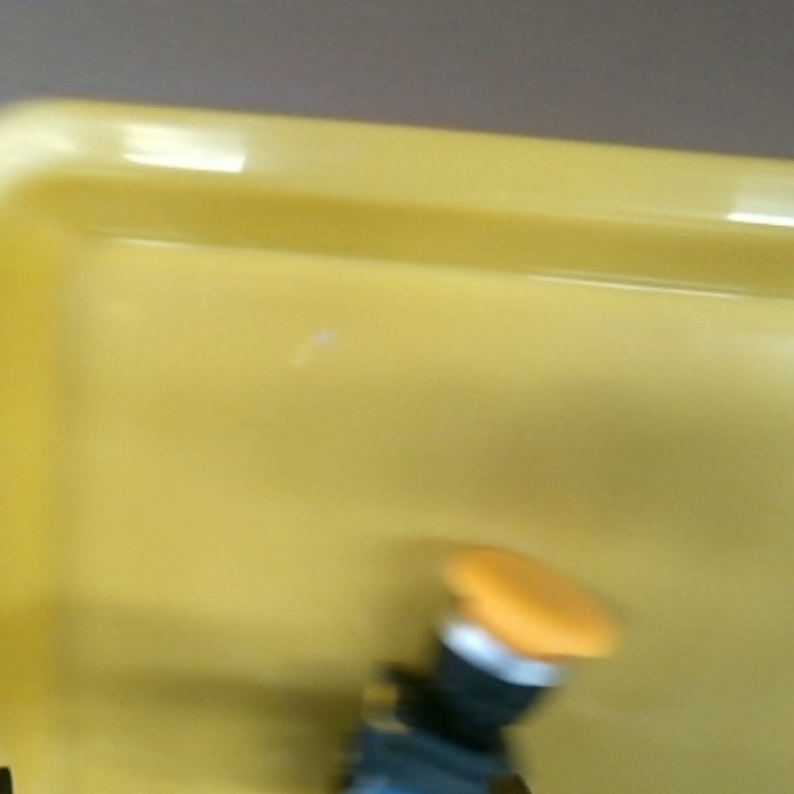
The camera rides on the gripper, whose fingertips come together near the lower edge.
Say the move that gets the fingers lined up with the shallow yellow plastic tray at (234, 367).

Left 0.6 centimetres / up 8.8 centimetres.

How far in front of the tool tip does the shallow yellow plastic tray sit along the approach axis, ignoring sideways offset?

3.8 centimetres.

